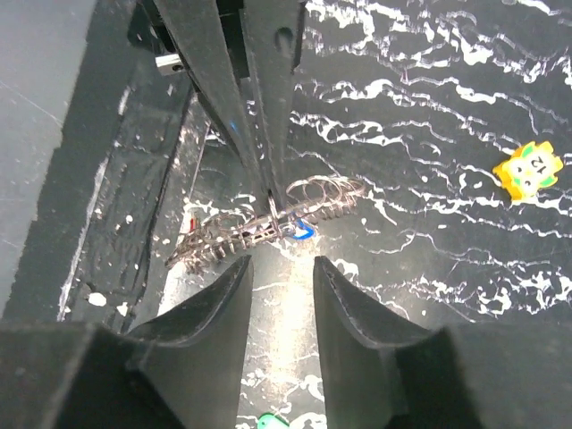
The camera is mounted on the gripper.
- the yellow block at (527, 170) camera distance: 41 cm
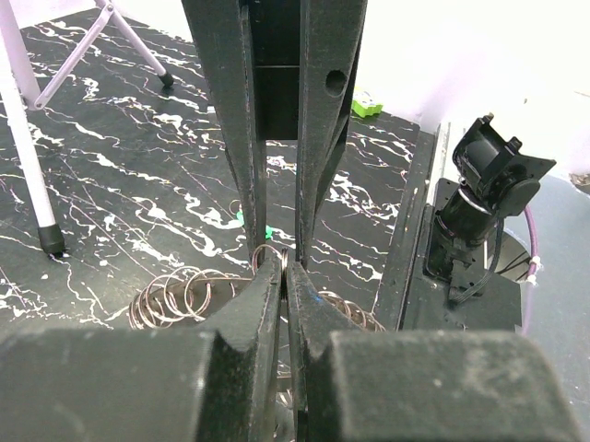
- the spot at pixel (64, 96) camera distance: 51 cm
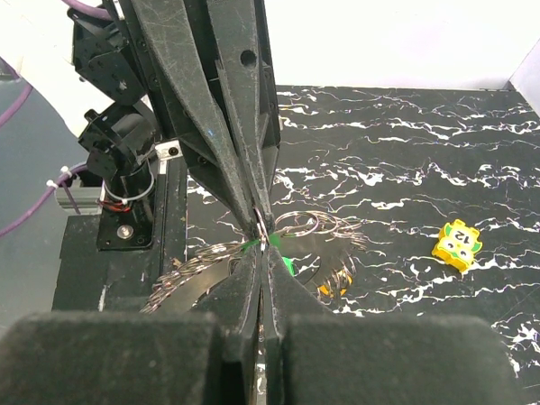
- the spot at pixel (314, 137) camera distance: 61 cm
